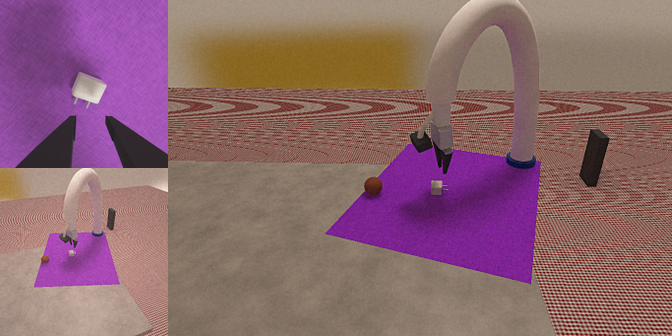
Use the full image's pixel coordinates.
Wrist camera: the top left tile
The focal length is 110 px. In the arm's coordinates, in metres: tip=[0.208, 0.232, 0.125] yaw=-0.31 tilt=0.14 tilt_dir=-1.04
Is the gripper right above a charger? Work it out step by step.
Charger: at (88, 89)
Going straight down, the gripper lands at: (84, 99)
Offset right in the image ≈ 0.005 m
Offset up in the image ≈ 0.014 m
Image right, in the arm's axes = (cos(yaw), sin(yaw)) = (cos(-0.31), sin(-0.31)) = (0.952, -0.305)
Image up, in the arm's axes = (-sin(yaw), cos(yaw)) = (0.305, 0.952)
Move = offset right × image right + offset up × image up = 0.005 × (0.952, -0.305) + 0.014 × (0.305, 0.952) = (0.009, 0.012) m
Goal = tip + move = (0.208, 0.232) + (0.009, 0.012) = (0.217, 0.244) m
Length of the move = √(0.009² + 0.012²) = 0.015 m
Lined up (within 0.02 m)? 0.015 < 0.02, so yes
